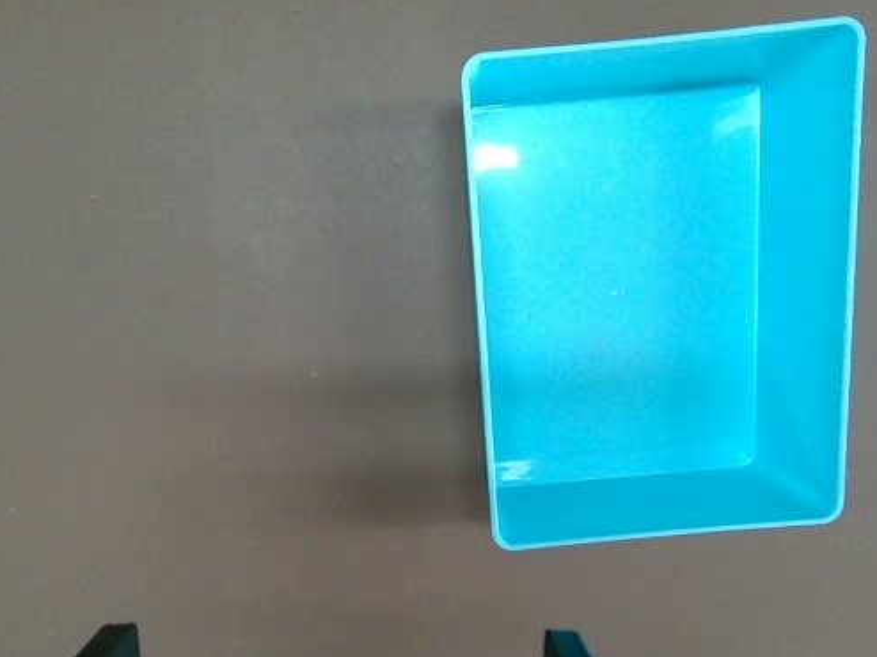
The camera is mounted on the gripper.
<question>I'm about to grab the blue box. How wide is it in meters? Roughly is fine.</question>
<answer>0.25</answer>
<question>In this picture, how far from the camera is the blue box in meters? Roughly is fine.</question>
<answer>0.52</answer>
